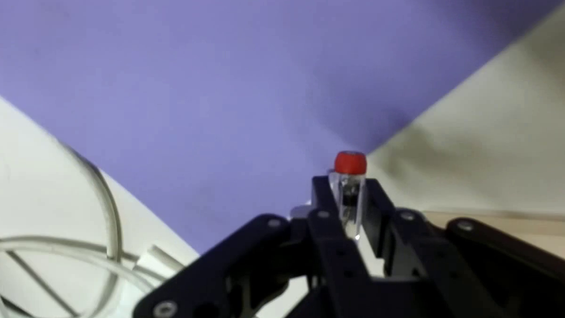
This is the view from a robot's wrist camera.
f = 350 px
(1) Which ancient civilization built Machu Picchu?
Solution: The Inca
(2) Determine whether the point located at (350, 194) is positioned farther from the camera than pixel (549, 21).
Solution: no
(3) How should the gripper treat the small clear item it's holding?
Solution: Keep a gentle, steady grip on its sides, since squeezing too hard could crack it or make it slip.
(4) What's the camera-distance offset of pixel (36, 132) beyond pixel (330, 101)? Reply in plain English.
Solution: 0.04 metres more distance.
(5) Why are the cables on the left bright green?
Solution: The cables on the left aren't green; they're white or pale grey.
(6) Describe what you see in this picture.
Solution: A black robotic gripper holds a small clear object with a red end above a purple sheet on a pale surface, with light-coloured cables off to the left.
(7) What is the distance between the camera and pixel (335, 173)? Reply in plain English.
Solution: It's 0.17 metres away.
